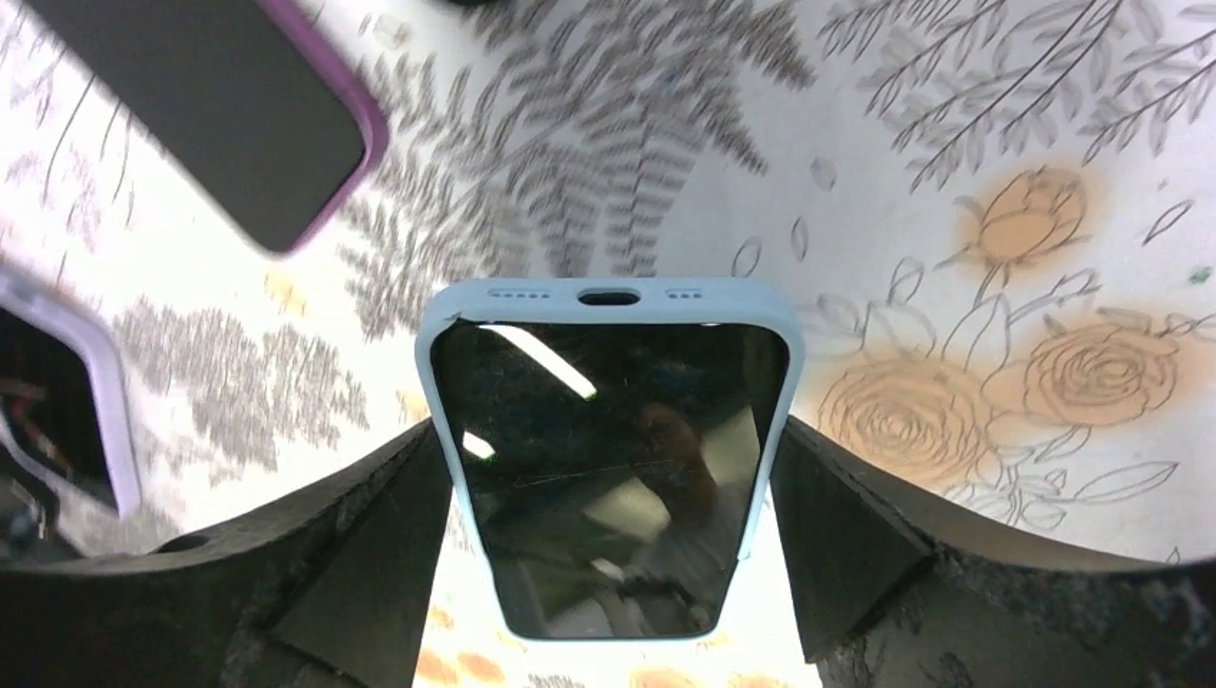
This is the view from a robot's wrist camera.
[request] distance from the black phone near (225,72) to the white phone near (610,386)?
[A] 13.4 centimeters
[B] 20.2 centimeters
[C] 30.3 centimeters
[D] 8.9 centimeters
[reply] A
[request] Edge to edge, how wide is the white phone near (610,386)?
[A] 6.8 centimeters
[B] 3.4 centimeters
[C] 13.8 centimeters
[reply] A
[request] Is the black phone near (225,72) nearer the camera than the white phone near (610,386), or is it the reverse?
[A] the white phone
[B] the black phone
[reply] A
